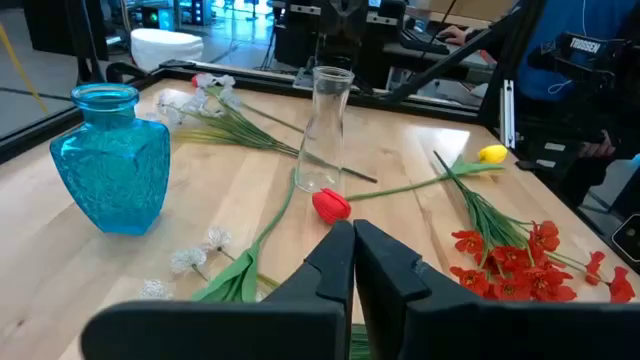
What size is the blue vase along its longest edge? 13.1 cm
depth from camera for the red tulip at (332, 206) 34.3 cm
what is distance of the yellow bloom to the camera 53.8 cm
